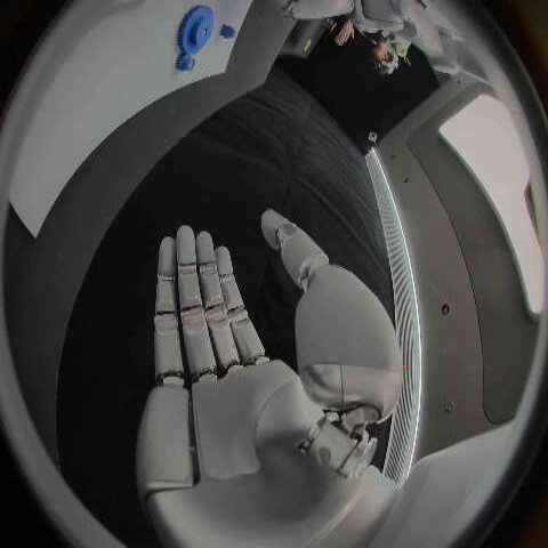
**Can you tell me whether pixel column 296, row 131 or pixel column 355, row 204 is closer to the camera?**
pixel column 296, row 131

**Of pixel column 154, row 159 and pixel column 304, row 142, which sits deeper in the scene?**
pixel column 304, row 142

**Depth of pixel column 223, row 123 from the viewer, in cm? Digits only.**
78.6

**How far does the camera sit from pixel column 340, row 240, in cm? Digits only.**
108.8

